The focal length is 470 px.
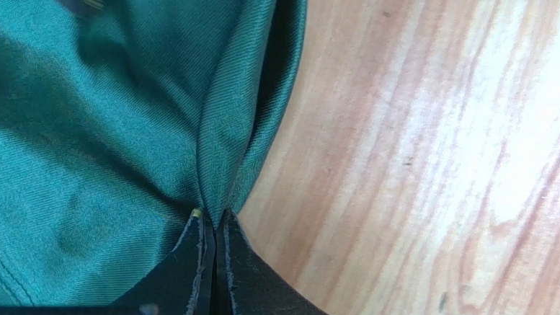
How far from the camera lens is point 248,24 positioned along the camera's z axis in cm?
14.0

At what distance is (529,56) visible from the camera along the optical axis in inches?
5.67

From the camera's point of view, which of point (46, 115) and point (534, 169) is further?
point (46, 115)

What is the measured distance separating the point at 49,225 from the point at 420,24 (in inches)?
5.50

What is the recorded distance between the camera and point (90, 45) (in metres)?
0.16

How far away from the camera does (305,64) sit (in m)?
0.15

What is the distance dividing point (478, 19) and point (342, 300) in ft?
0.31

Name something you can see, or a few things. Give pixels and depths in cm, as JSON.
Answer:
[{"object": "cloth", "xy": [76, 117], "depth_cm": 16.2}]

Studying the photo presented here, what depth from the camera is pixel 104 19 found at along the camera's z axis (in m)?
0.16

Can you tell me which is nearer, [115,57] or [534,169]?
[534,169]

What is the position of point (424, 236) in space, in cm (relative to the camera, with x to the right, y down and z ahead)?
(4.2, 2.3, 14.4)

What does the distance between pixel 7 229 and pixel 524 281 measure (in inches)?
6.62

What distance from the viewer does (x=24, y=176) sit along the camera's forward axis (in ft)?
0.52

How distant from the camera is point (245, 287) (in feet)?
0.28

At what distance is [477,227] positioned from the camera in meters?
0.14

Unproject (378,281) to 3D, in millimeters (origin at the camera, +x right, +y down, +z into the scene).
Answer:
(29, 37, 145)

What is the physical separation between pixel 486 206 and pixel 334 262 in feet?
0.15
